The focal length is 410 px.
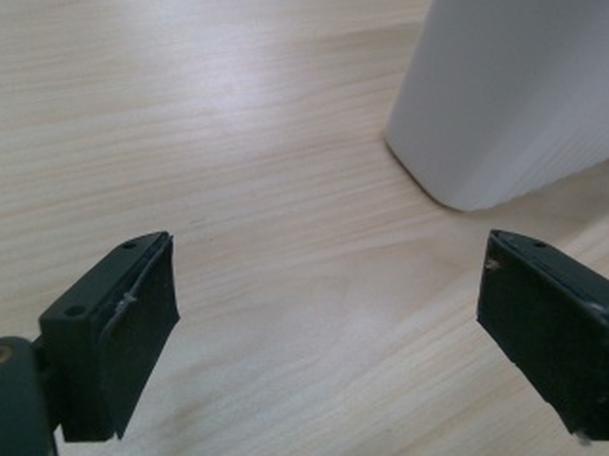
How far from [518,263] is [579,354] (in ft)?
0.066

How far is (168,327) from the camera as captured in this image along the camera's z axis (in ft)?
0.302

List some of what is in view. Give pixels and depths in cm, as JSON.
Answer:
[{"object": "bin", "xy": [530, 105], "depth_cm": 14.9}]

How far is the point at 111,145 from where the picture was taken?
0.629ft

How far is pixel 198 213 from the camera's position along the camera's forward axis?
7.02 inches

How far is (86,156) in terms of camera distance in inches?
7.30

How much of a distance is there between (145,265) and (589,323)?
79 mm

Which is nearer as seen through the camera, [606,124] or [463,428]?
[463,428]

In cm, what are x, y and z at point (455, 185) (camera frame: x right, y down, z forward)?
(6.8, -1.9, 18.8)

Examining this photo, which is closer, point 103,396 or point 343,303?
point 103,396

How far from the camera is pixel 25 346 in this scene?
0.062 m

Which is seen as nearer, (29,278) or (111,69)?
(29,278)

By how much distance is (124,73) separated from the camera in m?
0.222

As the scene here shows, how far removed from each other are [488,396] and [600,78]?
11.7 cm

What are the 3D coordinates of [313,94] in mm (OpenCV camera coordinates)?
(5, -77, 238)

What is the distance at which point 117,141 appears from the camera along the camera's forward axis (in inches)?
7.63

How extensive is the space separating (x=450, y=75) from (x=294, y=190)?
8.1 centimetres

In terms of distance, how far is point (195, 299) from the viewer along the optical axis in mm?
156
